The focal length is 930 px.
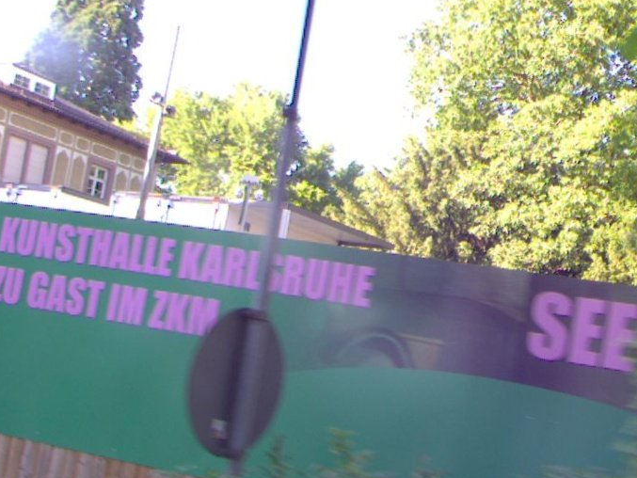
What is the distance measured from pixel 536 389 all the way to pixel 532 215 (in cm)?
2946

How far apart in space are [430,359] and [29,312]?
9.07 ft

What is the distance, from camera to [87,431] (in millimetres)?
5999

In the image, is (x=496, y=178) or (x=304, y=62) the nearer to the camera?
(x=304, y=62)

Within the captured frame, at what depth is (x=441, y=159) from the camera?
38.1 meters

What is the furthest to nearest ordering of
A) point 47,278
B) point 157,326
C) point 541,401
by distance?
1. point 47,278
2. point 157,326
3. point 541,401

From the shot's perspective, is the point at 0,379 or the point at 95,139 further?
the point at 95,139

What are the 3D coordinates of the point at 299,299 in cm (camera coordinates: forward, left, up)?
(558, 10, -35)

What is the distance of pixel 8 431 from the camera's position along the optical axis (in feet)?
20.6

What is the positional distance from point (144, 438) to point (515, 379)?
233cm

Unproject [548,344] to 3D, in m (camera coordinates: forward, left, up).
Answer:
(4.94, -1.26, -0.55)

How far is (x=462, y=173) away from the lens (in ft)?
121

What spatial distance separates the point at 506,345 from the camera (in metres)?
5.03

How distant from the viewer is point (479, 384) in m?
5.04

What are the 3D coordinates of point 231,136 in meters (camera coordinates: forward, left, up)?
(67.84, 5.77, 6.74)

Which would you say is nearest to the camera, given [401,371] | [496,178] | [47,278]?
[401,371]

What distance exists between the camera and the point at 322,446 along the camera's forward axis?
5337 mm

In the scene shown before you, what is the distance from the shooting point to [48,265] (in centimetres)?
637

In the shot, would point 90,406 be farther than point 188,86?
No

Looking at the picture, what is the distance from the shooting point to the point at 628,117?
7.35 feet

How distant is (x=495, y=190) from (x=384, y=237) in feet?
15.7

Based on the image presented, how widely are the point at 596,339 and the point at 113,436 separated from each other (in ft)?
9.95

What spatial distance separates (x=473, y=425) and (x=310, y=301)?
121 centimetres
